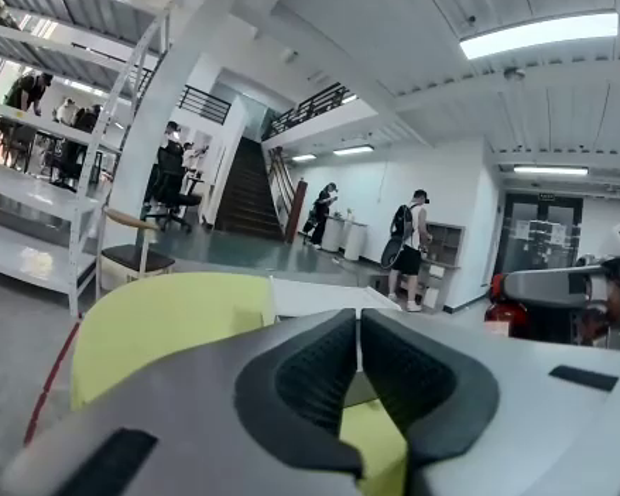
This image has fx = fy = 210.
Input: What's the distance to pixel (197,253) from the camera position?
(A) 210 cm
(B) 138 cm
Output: (A)
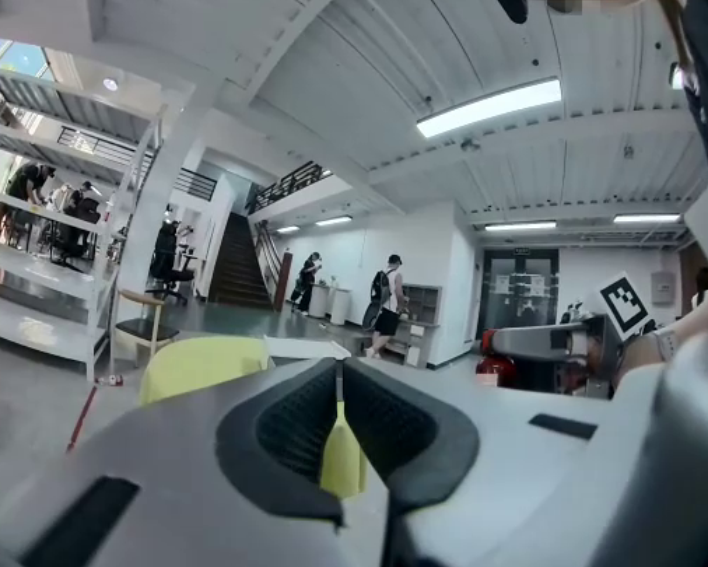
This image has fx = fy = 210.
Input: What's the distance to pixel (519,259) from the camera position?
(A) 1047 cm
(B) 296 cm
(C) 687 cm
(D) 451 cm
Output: (D)
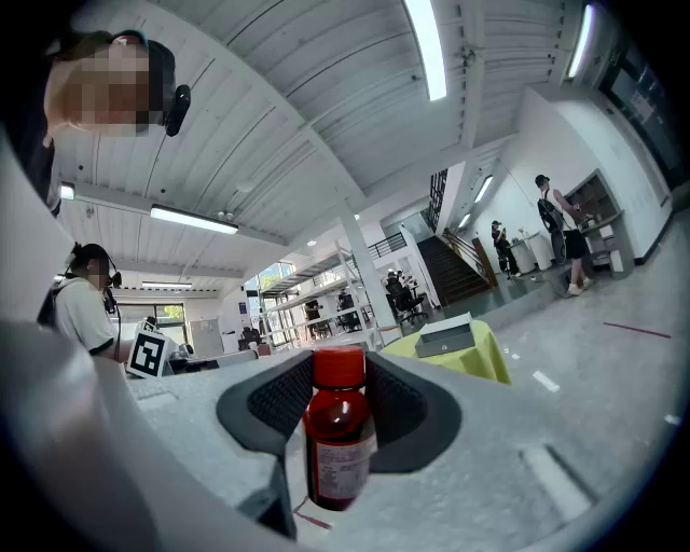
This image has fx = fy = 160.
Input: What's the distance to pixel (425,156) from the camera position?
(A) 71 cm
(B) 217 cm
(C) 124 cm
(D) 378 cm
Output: (B)
